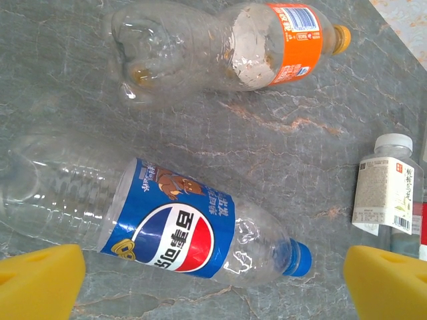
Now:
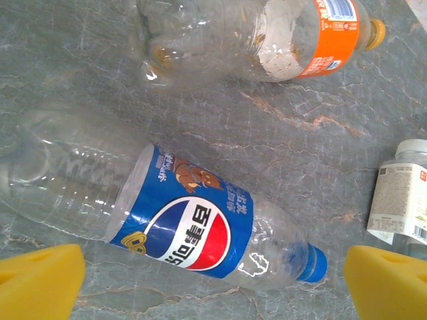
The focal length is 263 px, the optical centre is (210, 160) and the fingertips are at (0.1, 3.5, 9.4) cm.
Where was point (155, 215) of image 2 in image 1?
[141, 222]
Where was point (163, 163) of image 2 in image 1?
[145, 175]
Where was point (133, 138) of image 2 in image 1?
[118, 153]
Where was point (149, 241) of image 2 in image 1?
[137, 247]
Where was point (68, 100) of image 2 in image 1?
[55, 122]
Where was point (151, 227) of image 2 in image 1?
[138, 234]
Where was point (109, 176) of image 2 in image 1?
[95, 190]
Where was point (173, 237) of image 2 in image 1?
[159, 242]
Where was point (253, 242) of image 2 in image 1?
[240, 242]
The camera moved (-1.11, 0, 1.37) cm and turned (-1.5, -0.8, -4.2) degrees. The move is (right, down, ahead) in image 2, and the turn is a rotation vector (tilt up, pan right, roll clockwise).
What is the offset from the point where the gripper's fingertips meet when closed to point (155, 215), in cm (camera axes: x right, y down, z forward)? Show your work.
In image 1: (141, 222)
Lens distortion: small
Without the rotation = (141, 222) rotated by (1.5, 0.8, 4.2) degrees = (141, 210)
Parallax in x = 141 - 155 = -14 px
Pixels from centre = 141 - 210 = -69 px
Depth = (focal length · move right - pixels from centre · move ahead) / parallax = (263 · (-1.11) - (-69) · 1.37) / (-14) = (-291.93 - (-94.53)) / (-14) = -197.4 / (-14) = 14.1 cm
Right of the camera = (x - centre x) · depth / focal length = (155 - 210) · 14.1 / 263 = -2.9 cm
Down from the camera = (y - centre y) · depth / focal length = (215 - 160) · 14.1 / 263 = 2.9 cm
From the fingertips = (right, down, depth) - fingertips = (-2.9, 2.9, 14.1) - (0.1, 3.5, 9.4) = (-3.0, -0.6, 4.7) cm
Between the fingers? no
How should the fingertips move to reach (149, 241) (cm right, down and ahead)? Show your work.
In image 1: (137, 247)
Lens distortion: small
Without the rotation = (137, 247) rotated by (1.5, 0.8, 4.2) degrees = (136, 234)
Parallax in x = 136 - 149 = -13 px
Pixels from centre = 136 - 210 = -74 px
Depth = (focal length · move right - pixels from centre · move ahead) / parallax = (263 · (-1.11) - (-74) · 1.37) / (-13) = (-291.93 - (-101.38)) / (-13) = -190.55 / (-13) = 14.7 cm
Right of the camera = (x - centre x) · depth / focal length = (149 - 210) · 14.7 / 263 = -3.4 cm
Down from the camera = (y - centre y) · depth / focal length = (241 - 160) · 14.7 / 263 = 4.5 cm
From the fingertips = (right, down, depth) - fingertips = (-3.4, 4.5, 14.7) - (0.1, 3.5, 9.4) = (-3.5, 1.0, 5.3) cm
Between the fingers? no
